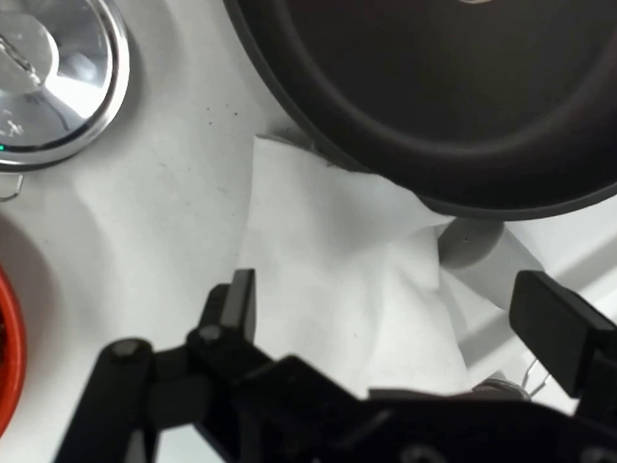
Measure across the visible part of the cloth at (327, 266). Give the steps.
Physical size ≈ 11.3 cm
Edge pixels: (255, 268), (438, 263)
Size in pixels = √((438 - 255)² + (268 - 263)²) = 183 px
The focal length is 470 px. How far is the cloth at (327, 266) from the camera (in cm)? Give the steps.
Depth = focal length × physical size / size in pixels = 470 × 11.3 / 183 = 29.0 cm
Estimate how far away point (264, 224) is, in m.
0.276
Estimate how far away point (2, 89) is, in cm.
23.5
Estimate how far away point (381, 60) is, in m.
0.279
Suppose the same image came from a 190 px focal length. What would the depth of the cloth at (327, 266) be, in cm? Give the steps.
Depth = focal length × physical size / size in pixels = 190 × 11.3 / 183 = 11.7 cm
